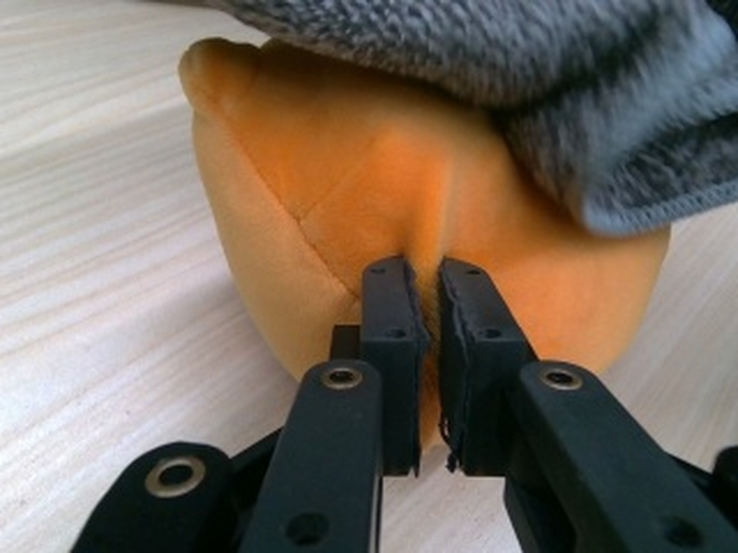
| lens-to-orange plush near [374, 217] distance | 105 millimetres. |
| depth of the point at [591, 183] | 113 millimetres. |
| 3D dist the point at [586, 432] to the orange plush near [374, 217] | 60 millimetres. |
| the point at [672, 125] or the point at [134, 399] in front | The point at [672, 125]. |
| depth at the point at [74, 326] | 166 millimetres. |
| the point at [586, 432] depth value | 61 millimetres. |
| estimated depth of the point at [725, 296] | 229 millimetres. |
